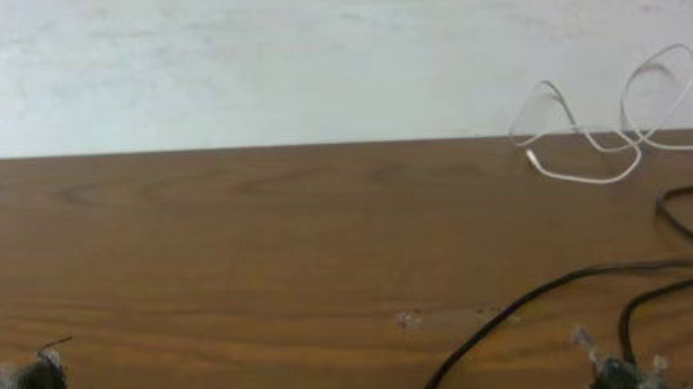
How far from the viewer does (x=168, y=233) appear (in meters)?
0.466

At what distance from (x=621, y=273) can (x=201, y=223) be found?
34.6cm

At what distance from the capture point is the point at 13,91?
0.606 meters

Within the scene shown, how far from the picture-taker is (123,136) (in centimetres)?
62.9

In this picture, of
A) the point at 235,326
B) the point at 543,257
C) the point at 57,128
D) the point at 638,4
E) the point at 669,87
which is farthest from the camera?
the point at 57,128

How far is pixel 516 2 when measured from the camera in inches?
21.60

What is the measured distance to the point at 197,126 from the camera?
2.036ft

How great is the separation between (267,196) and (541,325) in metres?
0.283

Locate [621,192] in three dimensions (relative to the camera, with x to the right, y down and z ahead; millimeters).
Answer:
(247, -1, 488)

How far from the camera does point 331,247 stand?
43.2cm

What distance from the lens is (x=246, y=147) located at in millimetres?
630

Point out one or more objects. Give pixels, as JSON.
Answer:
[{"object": "white cable", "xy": [595, 181]}, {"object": "black cable", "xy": [562, 276]}]

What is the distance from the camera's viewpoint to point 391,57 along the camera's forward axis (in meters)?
0.577

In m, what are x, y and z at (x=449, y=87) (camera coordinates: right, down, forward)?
(0.112, -0.116, 0.591)

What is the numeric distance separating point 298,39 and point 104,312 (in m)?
0.345

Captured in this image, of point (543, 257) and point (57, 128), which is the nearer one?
point (543, 257)

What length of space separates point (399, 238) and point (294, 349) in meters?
0.147
